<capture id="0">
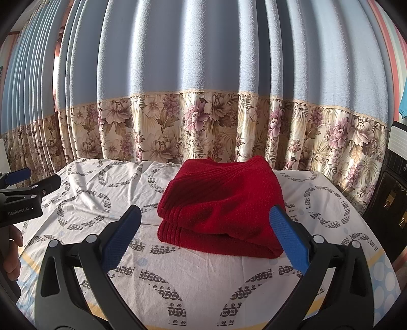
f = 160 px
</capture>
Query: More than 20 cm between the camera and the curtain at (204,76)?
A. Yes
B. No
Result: A
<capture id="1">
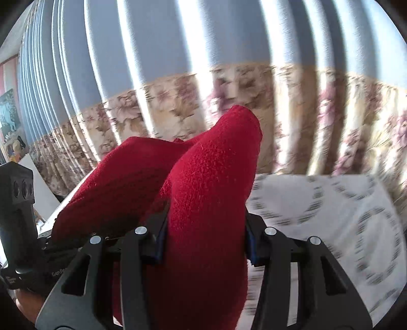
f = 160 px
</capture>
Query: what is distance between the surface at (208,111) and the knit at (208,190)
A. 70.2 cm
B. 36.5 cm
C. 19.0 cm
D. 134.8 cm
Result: B
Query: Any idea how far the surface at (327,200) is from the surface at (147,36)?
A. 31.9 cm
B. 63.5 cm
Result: B
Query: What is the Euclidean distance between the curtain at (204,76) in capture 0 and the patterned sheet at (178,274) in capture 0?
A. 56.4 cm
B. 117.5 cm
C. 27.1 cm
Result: A
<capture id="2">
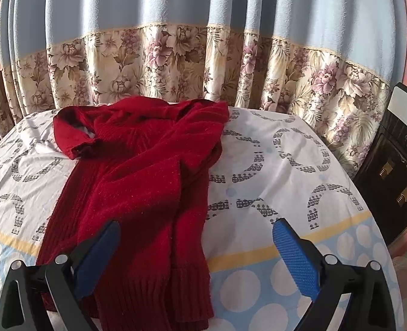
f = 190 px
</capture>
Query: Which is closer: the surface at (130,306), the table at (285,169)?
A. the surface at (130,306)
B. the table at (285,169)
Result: A
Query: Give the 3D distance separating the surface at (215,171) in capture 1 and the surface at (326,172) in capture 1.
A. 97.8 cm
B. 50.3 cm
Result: B
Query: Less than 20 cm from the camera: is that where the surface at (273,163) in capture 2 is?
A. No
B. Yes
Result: A
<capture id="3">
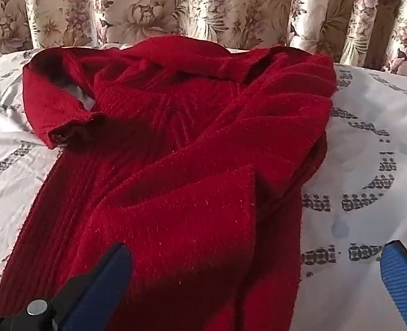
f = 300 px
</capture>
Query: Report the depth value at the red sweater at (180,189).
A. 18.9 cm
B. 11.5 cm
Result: A
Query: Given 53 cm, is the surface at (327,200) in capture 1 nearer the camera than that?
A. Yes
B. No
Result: A
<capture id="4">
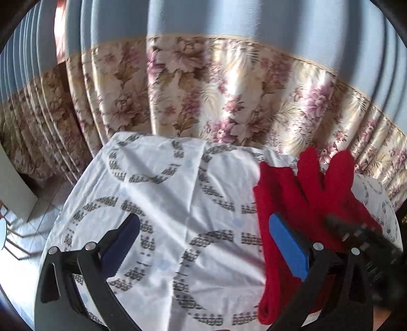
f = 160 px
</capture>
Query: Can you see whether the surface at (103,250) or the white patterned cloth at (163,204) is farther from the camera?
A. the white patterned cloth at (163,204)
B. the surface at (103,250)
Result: A
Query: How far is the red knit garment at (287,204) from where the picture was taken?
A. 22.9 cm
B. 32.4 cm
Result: A
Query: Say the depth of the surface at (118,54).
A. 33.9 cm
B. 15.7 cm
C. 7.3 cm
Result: A
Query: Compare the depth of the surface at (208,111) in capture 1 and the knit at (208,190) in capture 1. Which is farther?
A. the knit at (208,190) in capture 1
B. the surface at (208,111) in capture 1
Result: B
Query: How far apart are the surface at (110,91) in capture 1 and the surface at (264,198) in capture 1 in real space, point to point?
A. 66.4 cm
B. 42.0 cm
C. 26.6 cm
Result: A
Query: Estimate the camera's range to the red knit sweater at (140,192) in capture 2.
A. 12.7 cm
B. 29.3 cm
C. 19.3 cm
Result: C
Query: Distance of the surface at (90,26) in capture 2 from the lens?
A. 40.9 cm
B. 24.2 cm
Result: A
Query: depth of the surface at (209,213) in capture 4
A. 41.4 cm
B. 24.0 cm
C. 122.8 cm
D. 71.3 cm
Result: B
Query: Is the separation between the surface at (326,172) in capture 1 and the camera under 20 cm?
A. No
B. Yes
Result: A
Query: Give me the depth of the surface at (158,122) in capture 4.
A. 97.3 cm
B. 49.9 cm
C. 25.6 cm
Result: B
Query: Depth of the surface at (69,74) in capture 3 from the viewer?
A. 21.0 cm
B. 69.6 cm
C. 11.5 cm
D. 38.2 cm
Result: D
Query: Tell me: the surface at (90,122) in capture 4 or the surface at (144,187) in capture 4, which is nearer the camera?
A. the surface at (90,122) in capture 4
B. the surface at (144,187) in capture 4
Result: B
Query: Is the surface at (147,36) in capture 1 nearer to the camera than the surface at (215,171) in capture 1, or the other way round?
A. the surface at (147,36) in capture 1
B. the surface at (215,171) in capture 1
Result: B
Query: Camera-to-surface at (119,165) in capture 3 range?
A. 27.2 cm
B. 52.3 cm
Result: A
